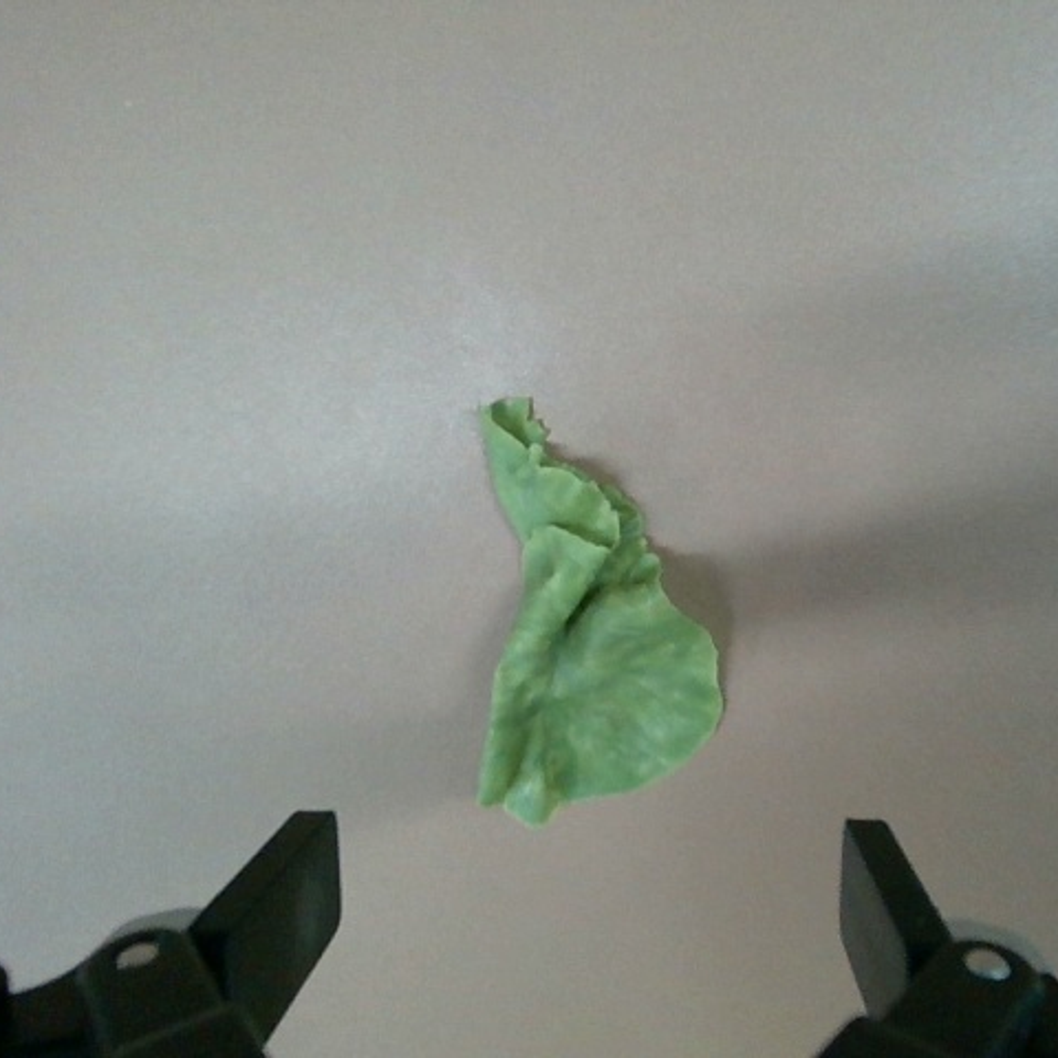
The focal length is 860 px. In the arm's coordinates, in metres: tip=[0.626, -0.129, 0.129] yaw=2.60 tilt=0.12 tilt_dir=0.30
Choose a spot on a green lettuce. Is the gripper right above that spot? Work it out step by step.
Green lettuce: at (607, 699)
Going straight down, the gripper lands at: (644, 658)
Gap right in the image ≈ -0.014 m
Gap up in the image ≈ -0.016 m
Image right, in the arm's axes = (cos(yaw), sin(yaw)) = (cos(2.60), sin(2.60)) = (-0.857, 0.516)
Image up, in the arm's axes = (-sin(yaw), cos(yaw)) = (-0.516, -0.857)
Move = gap right × image right + gap up × image up = -0.014 × (-0.857, 0.516) + (-0.016) × (-0.516, -0.857) = (0.020, 0.006) m
Target = tip + move = (0.626, -0.129) + (0.020, 0.006) = (0.646, -0.123) m
Distance to move = √(0.020² + 0.006²) = 0.021 m
Lined up (within 0.02 m)? 0.021 ≥ 0.02, so no
